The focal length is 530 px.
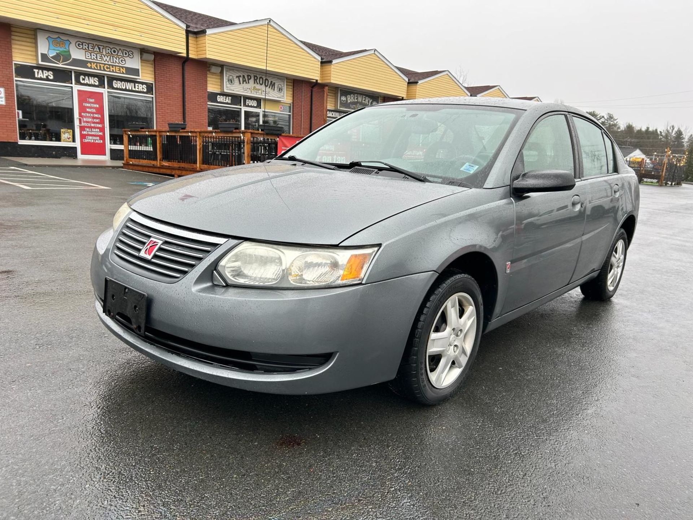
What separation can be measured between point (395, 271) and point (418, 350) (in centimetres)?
42

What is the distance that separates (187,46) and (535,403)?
19873mm

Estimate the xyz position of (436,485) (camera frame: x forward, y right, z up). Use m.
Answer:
(2.10, 0.36, -0.89)

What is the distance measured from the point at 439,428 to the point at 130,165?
16153 mm

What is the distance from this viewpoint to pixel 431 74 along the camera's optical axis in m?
29.7

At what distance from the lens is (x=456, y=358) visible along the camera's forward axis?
2.75 m

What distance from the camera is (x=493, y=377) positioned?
10.3 feet

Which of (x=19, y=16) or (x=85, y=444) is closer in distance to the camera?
(x=85, y=444)

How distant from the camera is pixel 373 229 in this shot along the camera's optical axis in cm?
225

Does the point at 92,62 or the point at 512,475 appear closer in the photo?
the point at 512,475

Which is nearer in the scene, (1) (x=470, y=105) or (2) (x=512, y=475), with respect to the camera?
(2) (x=512, y=475)

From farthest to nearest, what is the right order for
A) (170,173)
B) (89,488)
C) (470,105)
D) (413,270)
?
1. (170,173)
2. (470,105)
3. (413,270)
4. (89,488)

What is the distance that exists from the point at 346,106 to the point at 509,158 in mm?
24559

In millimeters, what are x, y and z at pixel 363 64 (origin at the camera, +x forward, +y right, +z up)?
(25578, 807, 9377)

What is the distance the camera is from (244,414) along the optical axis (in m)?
2.52

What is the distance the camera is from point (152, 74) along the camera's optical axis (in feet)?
62.7

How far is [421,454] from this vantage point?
2293 mm

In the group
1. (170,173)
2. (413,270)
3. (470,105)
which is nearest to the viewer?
(413,270)

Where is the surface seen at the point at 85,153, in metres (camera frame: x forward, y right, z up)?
(17.86, -8.76, 3.58)

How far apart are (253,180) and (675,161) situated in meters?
40.4

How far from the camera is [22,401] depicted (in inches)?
98.3

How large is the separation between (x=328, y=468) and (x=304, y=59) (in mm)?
23198

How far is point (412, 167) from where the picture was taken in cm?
314
